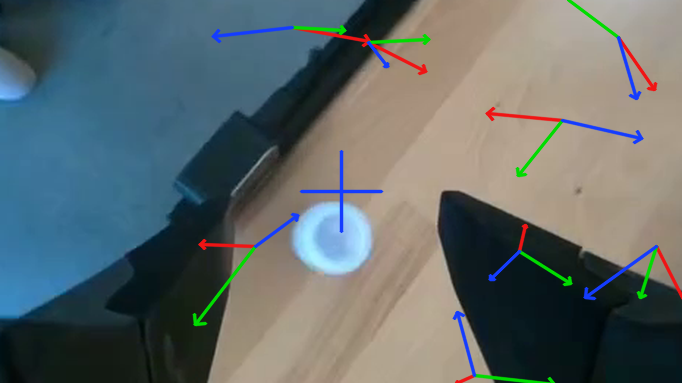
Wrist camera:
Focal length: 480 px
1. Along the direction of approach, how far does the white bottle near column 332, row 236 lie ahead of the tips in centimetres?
8.1 centimetres.
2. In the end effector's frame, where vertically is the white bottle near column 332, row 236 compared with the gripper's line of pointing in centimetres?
5.6 centimetres down.
